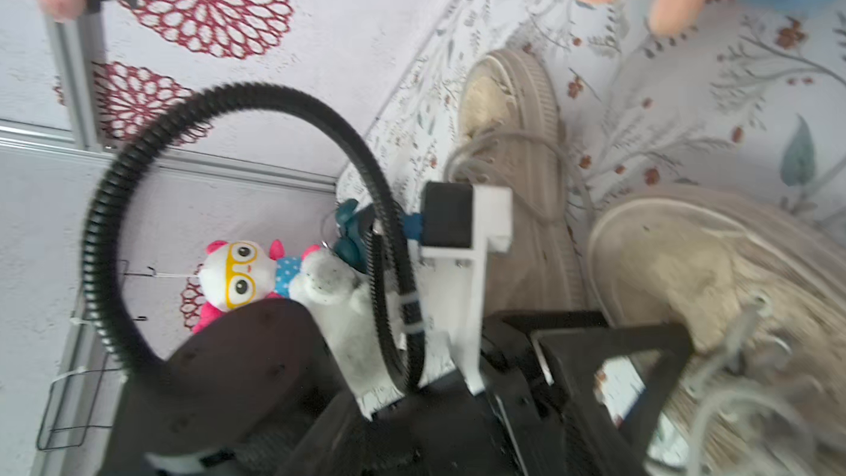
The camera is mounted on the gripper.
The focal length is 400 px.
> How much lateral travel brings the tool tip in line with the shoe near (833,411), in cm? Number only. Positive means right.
13.2
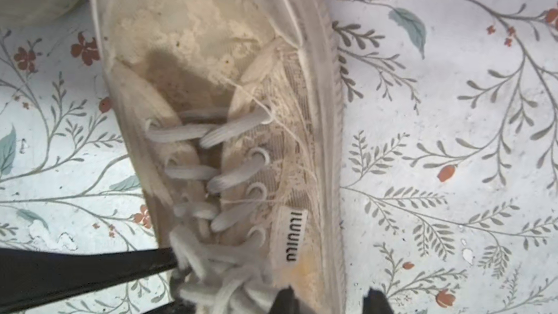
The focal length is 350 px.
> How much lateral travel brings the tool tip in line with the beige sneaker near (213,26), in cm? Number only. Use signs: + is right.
-4.8
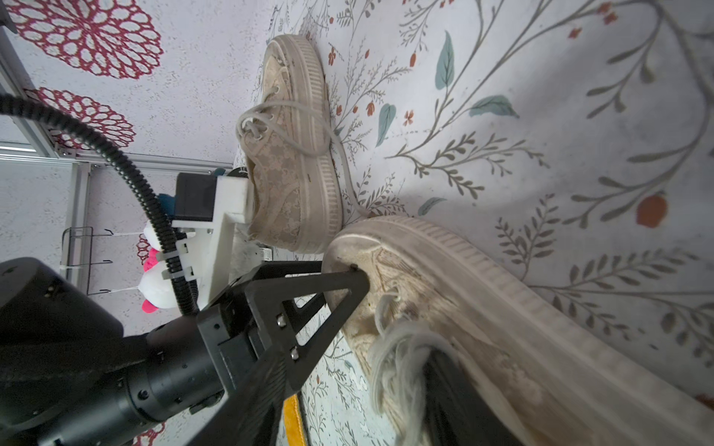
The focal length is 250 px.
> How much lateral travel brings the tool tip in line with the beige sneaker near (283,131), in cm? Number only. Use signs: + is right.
-7.3
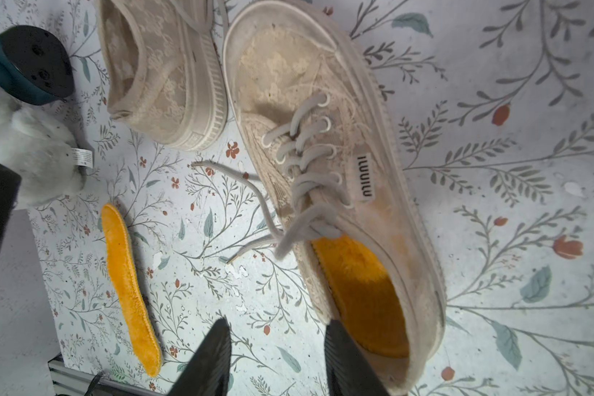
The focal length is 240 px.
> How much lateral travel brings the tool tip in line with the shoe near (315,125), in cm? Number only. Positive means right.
2.0
